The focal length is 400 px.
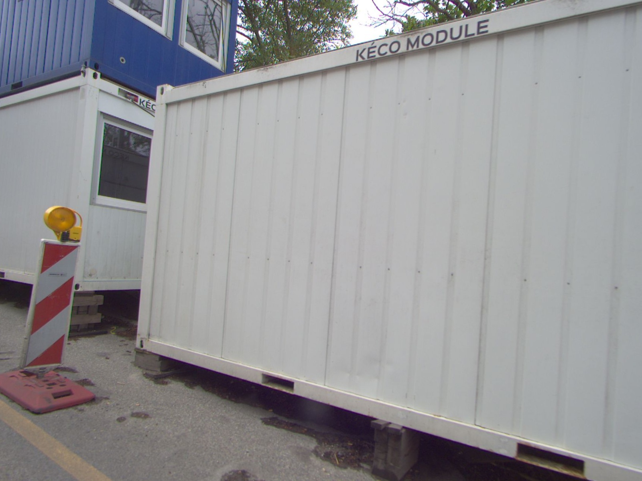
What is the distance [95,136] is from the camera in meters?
5.52

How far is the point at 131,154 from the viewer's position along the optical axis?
341 inches

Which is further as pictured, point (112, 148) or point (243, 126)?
point (112, 148)

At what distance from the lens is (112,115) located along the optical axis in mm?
5693

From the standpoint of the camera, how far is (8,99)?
653cm

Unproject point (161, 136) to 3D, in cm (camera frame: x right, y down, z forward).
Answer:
(-173, -108, 445)

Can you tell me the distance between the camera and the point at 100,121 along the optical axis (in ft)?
18.3

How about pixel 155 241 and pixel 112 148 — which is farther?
pixel 112 148

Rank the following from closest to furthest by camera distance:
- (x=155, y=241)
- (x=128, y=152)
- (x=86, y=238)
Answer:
(x=155, y=241), (x=86, y=238), (x=128, y=152)

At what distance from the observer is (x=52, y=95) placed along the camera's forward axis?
5.89 meters

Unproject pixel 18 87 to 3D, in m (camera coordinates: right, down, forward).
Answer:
(-4.75, -2.30, 6.62)

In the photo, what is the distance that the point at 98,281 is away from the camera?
18.3 feet

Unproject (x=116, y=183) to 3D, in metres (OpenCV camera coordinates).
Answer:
(-3.84, -1.02, 7.75)

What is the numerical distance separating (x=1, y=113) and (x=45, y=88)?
1.44 meters

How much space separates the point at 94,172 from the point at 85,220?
2.07 feet

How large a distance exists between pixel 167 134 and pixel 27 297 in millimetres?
5063

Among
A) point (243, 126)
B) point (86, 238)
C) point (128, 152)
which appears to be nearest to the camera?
point (243, 126)

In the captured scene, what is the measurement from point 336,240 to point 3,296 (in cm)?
680

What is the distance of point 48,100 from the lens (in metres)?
5.93

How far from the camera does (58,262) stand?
3464 mm

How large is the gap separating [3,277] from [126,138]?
3322 millimetres

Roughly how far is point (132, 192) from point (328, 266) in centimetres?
621
